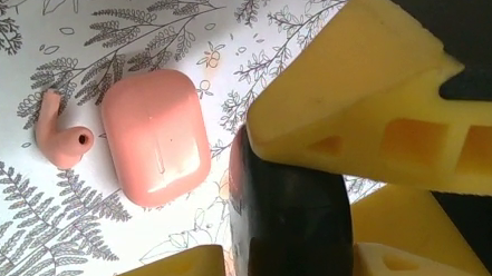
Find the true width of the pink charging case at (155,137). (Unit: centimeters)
approx. 4.2 centimeters
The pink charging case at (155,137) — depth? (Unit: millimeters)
approx. 188 millimeters
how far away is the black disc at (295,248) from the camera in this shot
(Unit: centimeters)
approx. 7.6 centimeters
